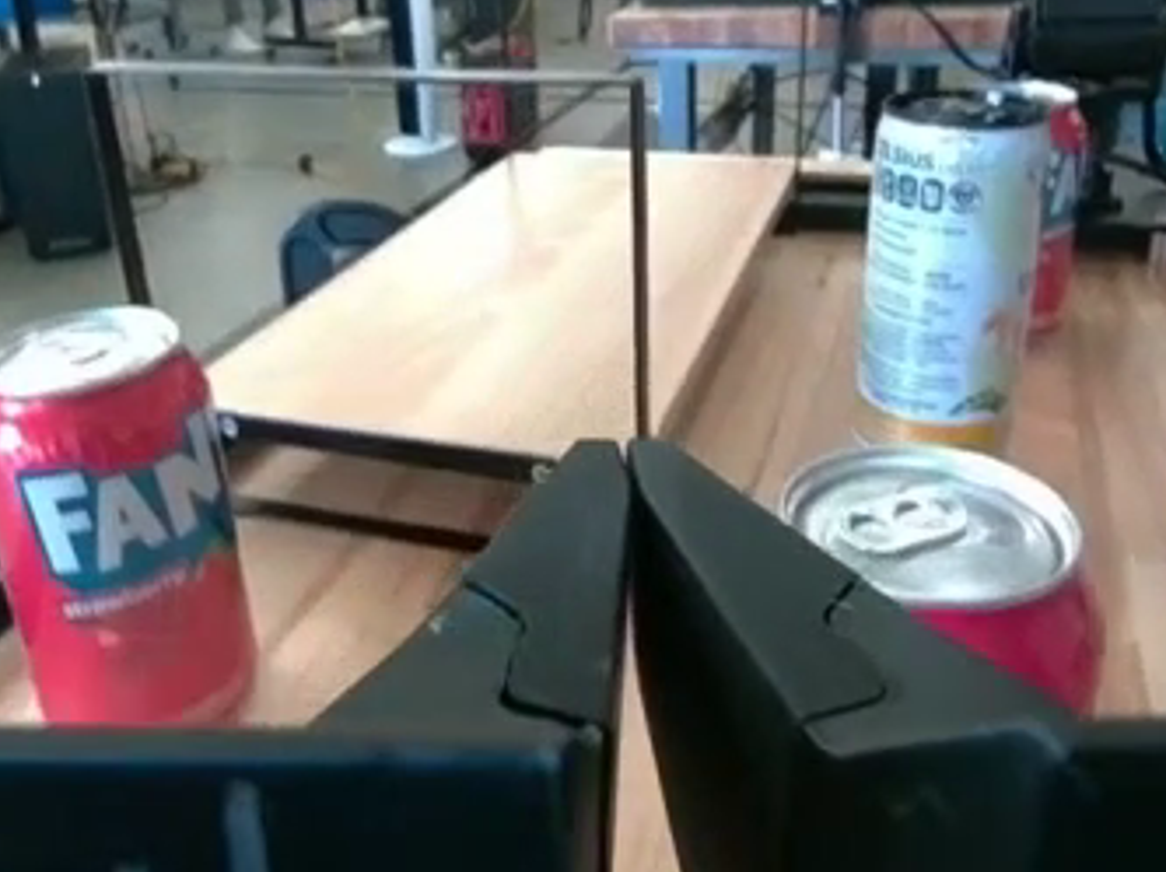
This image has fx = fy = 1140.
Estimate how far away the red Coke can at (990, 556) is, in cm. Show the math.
Real size ≈ 5.8 cm
Endpoints: (819, 459), (1099, 619)
Size in pixels = √((1099 - 819)² + (619 - 459)²) = 322 px
Distance from the camera = focal length · real size / size in pixels = 1140 · 5.8 / 322 = 20.5 cm
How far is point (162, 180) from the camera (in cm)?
403.6
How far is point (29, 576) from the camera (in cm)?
30.2
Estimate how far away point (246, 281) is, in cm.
320.0
